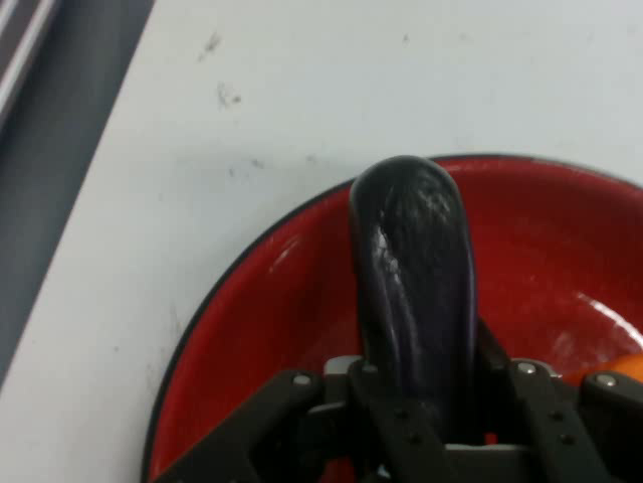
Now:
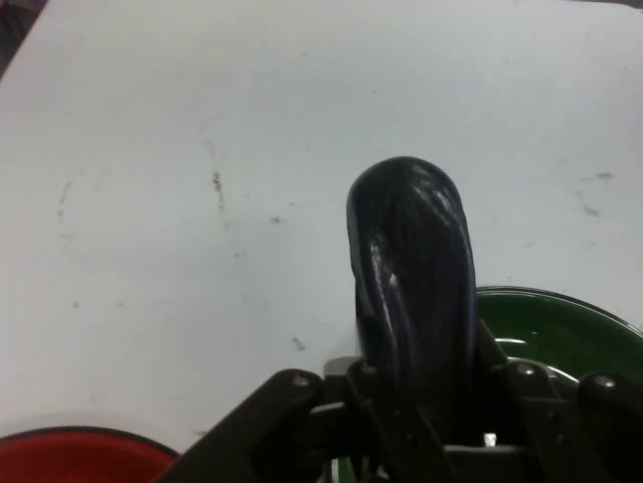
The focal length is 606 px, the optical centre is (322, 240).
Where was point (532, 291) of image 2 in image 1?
out of view
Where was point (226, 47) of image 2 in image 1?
out of view
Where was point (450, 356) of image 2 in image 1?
moved
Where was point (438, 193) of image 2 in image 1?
moved
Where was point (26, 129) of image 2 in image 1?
out of view
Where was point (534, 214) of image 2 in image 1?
out of view
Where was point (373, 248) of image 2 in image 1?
moved
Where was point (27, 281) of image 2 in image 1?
[337, 19]
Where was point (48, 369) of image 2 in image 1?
[390, 113]
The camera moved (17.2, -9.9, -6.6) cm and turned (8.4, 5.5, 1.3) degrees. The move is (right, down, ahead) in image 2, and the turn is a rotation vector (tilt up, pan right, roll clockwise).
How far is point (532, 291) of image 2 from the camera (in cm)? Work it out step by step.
Same point in image 1: out of view, so can't triangulate
Depth ≈ 36.3 cm
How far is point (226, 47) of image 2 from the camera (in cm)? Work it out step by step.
Same point in image 1: out of view, so can't triangulate
Depth ≈ 55.8 cm
